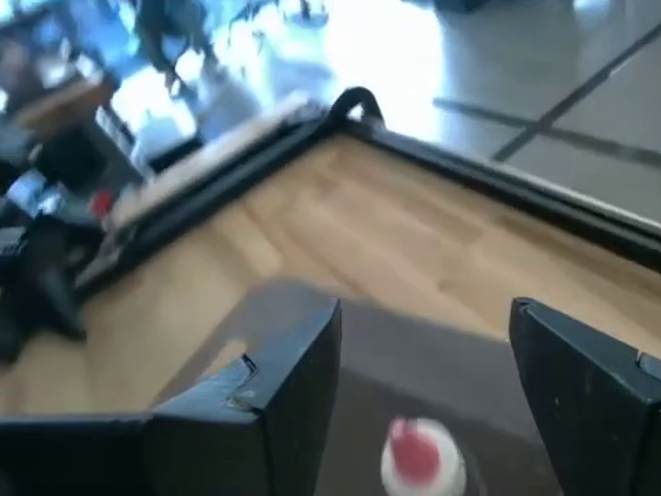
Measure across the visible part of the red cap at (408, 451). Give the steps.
Real size ~ 1.4 cm
Opposite edges: (393, 455), (435, 445)
Size in the image = sqrt((435 - 393)**2 + (455 - 445)**2) = 43 px
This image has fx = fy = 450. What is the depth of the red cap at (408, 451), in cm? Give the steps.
Distance from the camera = focal length * real size / size in the image = 450 * 1.4 / 43 = 14.7 cm
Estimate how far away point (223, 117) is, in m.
3.06
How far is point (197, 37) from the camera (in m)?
3.54
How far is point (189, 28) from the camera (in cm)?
347.1
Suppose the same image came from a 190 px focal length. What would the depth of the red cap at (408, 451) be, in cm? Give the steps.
Distance from the camera = focal length * real size / size in the image = 190 * 1.4 / 43 = 6.2 cm
